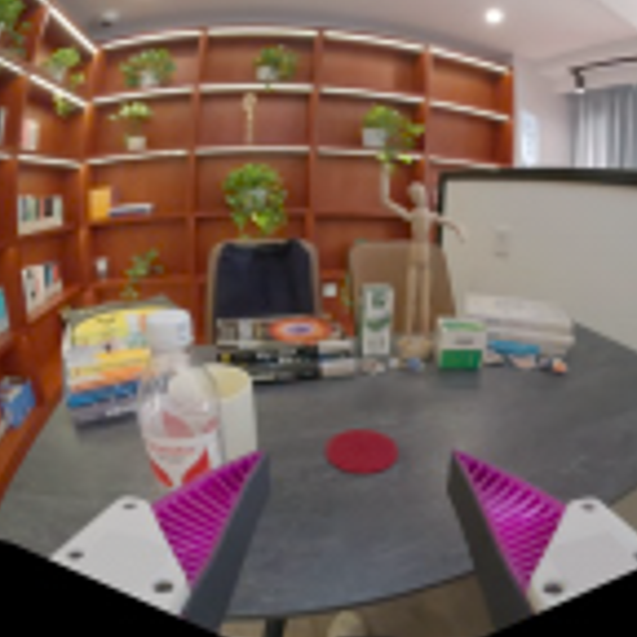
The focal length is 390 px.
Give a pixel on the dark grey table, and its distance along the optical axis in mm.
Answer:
[524, 422], 488 mm

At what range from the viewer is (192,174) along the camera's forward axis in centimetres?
234.3

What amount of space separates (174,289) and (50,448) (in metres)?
2.365

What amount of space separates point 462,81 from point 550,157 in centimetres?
98.2

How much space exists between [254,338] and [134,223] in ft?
7.542

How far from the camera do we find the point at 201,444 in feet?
0.793

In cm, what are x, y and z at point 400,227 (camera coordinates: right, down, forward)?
(60.3, -67.6, 278.7)

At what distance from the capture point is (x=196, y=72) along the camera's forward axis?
207.6 cm

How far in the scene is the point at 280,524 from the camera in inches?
13.36

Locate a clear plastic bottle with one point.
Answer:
[179, 418]

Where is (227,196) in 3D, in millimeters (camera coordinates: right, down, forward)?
(-595, -773, 2362)

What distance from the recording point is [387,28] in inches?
86.20

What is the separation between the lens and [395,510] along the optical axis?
35.3 centimetres

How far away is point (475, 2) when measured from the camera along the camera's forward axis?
164.8 cm

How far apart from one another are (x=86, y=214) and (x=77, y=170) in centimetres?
33.1

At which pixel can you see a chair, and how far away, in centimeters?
(267, 280), 124.4 centimeters

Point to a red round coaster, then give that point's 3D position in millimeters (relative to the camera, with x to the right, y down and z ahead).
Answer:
[364,453], at (54, 164, 447)

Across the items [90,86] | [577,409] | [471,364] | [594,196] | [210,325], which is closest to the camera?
[577,409]

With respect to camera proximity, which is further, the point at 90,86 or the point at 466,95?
the point at 466,95

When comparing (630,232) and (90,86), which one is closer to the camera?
(630,232)

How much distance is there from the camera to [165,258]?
262.9 cm
